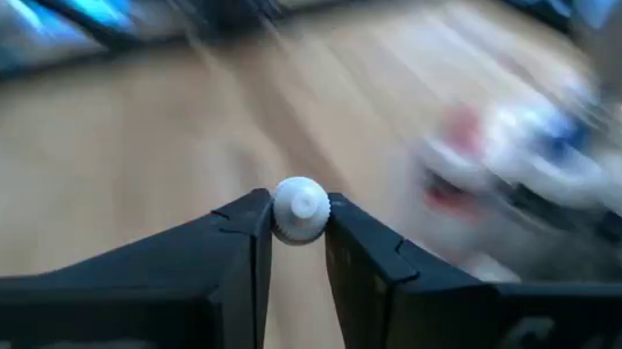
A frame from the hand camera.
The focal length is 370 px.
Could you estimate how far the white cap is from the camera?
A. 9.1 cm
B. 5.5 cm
A.
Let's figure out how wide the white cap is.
1.4 cm.
